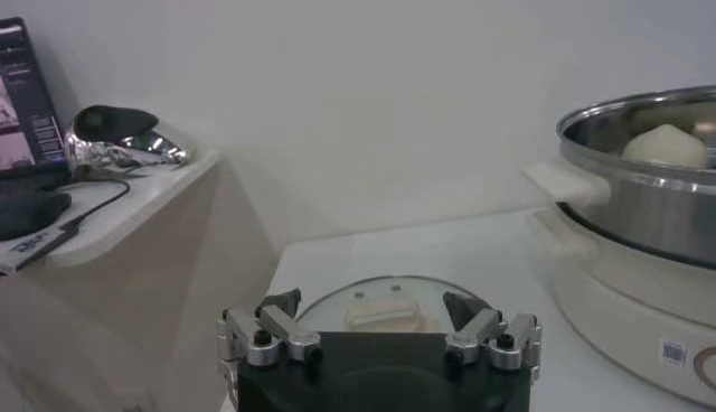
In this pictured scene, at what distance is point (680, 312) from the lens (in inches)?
11.60

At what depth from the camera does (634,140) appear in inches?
16.37

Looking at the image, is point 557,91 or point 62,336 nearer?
point 557,91

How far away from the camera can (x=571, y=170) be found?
0.336 meters

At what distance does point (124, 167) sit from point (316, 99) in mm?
328

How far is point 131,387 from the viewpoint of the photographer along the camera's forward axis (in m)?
0.905

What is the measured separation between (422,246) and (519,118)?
0.899 feet

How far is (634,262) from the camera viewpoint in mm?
306

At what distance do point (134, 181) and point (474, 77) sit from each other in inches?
21.73

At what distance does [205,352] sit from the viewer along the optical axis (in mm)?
850

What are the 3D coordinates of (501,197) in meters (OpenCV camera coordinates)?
(0.264, -0.018, 0.682)

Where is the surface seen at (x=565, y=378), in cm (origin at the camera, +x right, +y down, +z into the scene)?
(20.7, 17.3, 36.8)

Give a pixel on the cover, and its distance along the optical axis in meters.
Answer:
(336, 297), 0.534 meters

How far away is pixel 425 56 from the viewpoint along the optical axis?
58.9 centimetres

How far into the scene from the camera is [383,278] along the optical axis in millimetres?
564

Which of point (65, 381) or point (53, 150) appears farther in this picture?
point (65, 381)

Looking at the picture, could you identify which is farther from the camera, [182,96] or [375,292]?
[182,96]

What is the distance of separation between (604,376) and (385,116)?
18.29 inches
